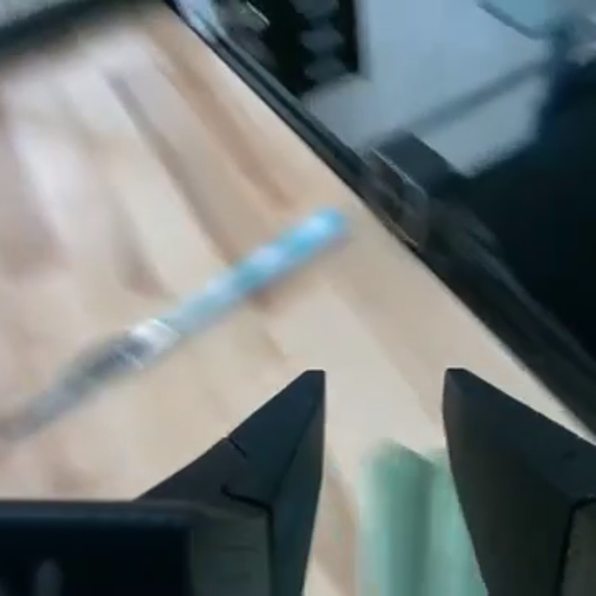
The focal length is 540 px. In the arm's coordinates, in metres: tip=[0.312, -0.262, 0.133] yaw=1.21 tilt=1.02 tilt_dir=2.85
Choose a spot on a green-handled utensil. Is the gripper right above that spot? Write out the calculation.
Green-handled utensil: pixel (406, 514)
Where the gripper would land: (405, 557)
Gap right in the image ~ 0.002 m
Gap up in the image ~ 0.018 m
Image right, in the arm's axes = (cos(yaw), sin(yaw)) = (cos(1.21), sin(1.21)) = (0.353, 0.936)
Image up, in the arm's axes = (-sin(yaw), cos(yaw)) = (-0.936, 0.353)
Move = gap right * image right + gap up * image up = 0.002 * (0.353, 0.936) + 0.018 * (-0.936, 0.353) = (-0.016, 0.008) m
New position = tip + move = (0.312, -0.262) + (-0.016, 0.008) = (0.296, -0.254) m
Distance to move = sqrt((-0.016)**2 + 0.008**2) = 0.018 m
Lined up (within 0.02 m)? 0.018 < 0.02, so yes
